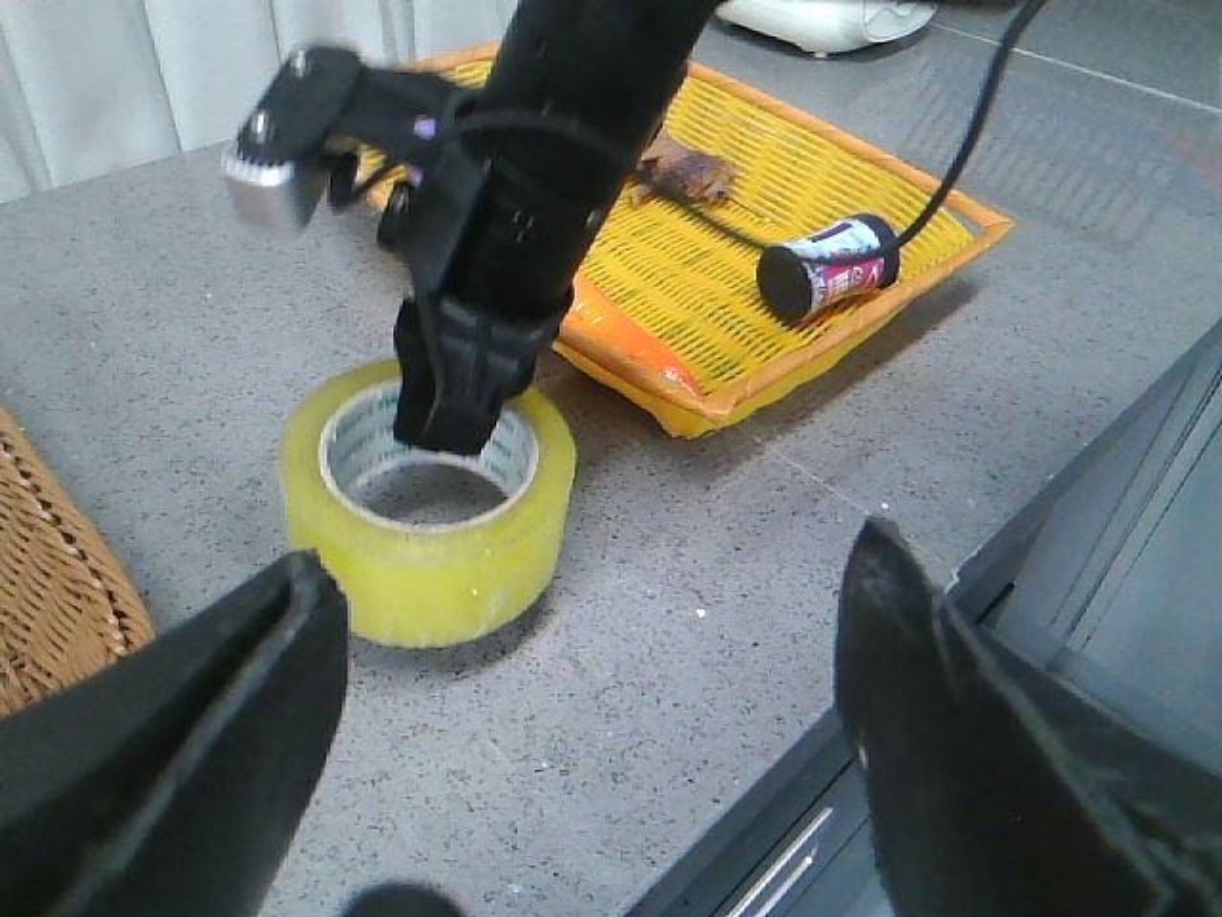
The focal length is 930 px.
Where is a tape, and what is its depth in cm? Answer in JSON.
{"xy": [426, 583], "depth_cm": 33.8}
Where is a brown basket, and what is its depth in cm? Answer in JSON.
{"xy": [73, 616], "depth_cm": 34.3}
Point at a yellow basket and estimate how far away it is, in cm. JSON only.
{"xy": [663, 266], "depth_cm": 61.6}
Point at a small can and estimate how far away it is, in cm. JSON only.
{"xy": [795, 285], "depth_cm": 54.9}
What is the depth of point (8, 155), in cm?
64.5
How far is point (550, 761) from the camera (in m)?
0.358
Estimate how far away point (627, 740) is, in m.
0.365
